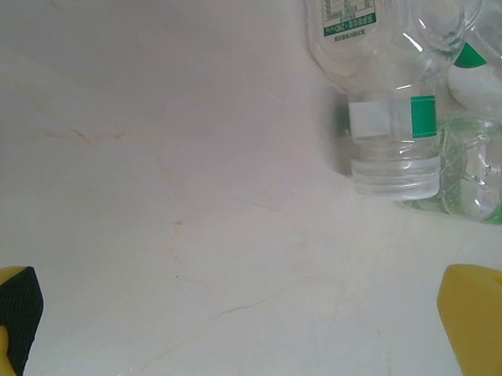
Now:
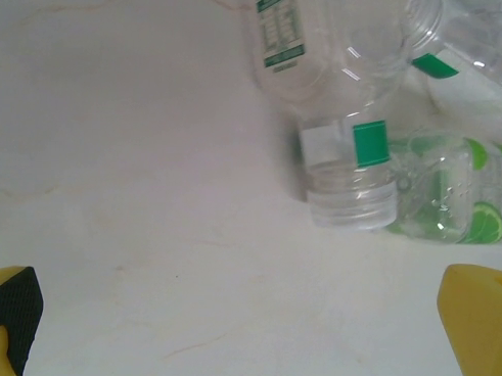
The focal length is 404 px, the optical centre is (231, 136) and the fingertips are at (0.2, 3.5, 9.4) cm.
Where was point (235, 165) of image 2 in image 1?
[286, 132]
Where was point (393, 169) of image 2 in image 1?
[436, 144]
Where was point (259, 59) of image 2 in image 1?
[315, 29]
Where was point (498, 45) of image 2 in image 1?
out of view
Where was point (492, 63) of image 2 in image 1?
out of view
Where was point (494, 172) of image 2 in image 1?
out of view
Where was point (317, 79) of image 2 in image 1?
[382, 48]
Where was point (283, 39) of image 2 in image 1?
[350, 8]
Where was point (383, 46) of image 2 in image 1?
[446, 21]
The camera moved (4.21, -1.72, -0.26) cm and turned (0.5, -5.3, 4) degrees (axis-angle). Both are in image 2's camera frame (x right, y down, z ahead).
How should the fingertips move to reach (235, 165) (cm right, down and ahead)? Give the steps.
In image 1: (286, 132)
Lens distortion: small
Corrected for the turn = (286, 132) rotated by (-0.5, 5.3, -4) degrees = (324, 130)
Parallax in x = 324 − 235 = 89 px
Pixels from centre = 324 − 231 = 93 px
Depth = (focal length × move right − pixels from centre × move ahead) / parallax = (404 × 4.21 − 93 × (-0.26)) / 89 = (1700.84 − (-24.18)) / 89 = 1725.02 / 89 = 19.4 cm
Right of the camera = (x − centre x) × depth / focal length = (235 − 231) × 19.4 / 404 = 0.2 cm
Down from the camera = (y − centre y) × depth / focal length = (165 − 136) × 19.4 / 404 = 1.4 cm
From the fingertips = (right, down, depth) − fingertips = (0.2, 1.4, 19.4) − (0.2, 3.5, 9.4) = (0.0, -2.1, 10.0) cm
If I closed now, would that point be between the fingertips? no
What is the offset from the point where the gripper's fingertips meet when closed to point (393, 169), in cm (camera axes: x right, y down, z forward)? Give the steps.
In image 1: (436, 144)
Lens distortion: small
Corrected for the turn = (436, 144) rotated by (-0.5, 5.3, -4) degrees = (486, 132)
Parallax in x = 486 − 393 = 93 px
Pixels from centre = 486 − 231 = 255 px
Depth = (focal length × move right − pixels from centre × move ahead) / parallax = (404 × 4.21 − 255 × (-0.26)) / 93 = (1700.84 − (-66.3)) / 93 = 1767.14 / 93 = 19.0 cm
Right of the camera = (x − centre x) × depth / focal length = (393 − 231) × 19.0 / 404 = 7.6 cm
Down from the camera = (y − centre y) × depth / focal length = (169 − 136) × 19.0 / 404 = 1.6 cm
From the fingertips = (right, down, depth) − fingertips = (7.6, 1.6, 19.0) − (0.2, 3.5, 9.4) = (7.4, -1.9, 9.6) cm
If I closed now, would that point be between the fingertips? no
